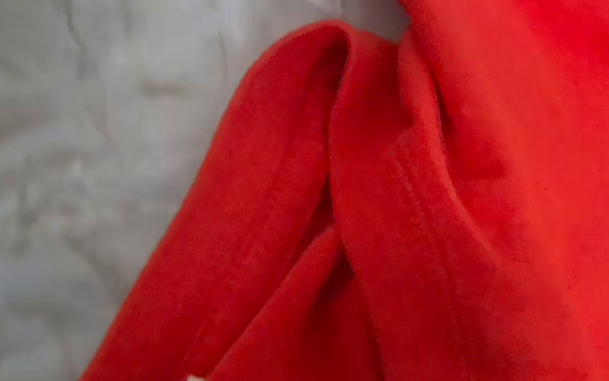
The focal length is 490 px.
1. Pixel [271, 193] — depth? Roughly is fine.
13 centimetres
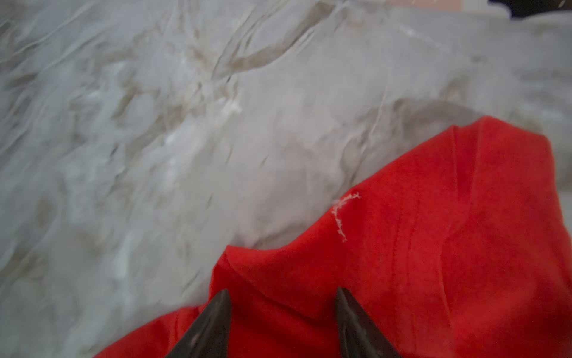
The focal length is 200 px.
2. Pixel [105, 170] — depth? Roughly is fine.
12 centimetres
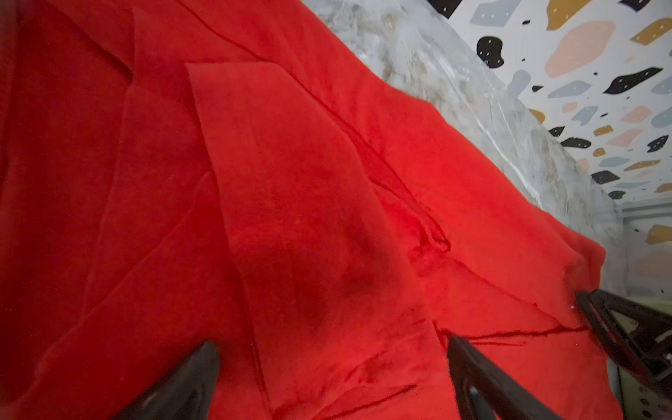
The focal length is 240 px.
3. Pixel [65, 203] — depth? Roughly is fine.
8 centimetres
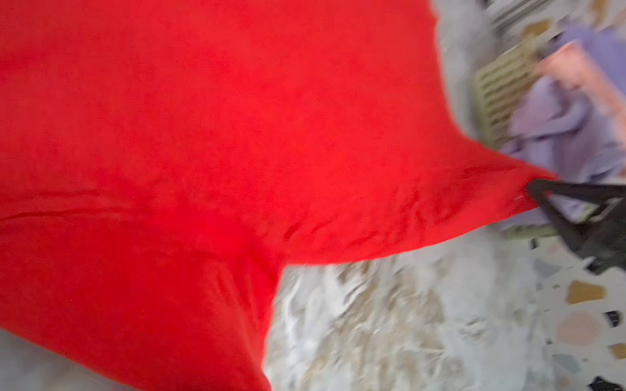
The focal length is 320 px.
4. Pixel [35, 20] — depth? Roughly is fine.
16 centimetres
